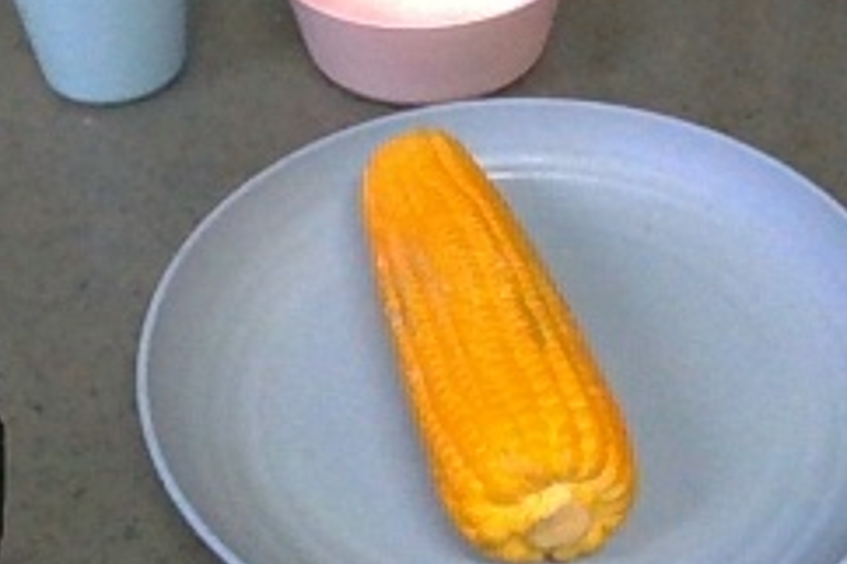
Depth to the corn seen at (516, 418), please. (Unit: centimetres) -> 35.1 centimetres
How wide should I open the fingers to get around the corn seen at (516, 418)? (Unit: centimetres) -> 4.7 centimetres
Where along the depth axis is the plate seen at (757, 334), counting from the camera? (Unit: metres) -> 0.432 metres
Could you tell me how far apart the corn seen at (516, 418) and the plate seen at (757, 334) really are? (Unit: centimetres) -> 11.3 centimetres
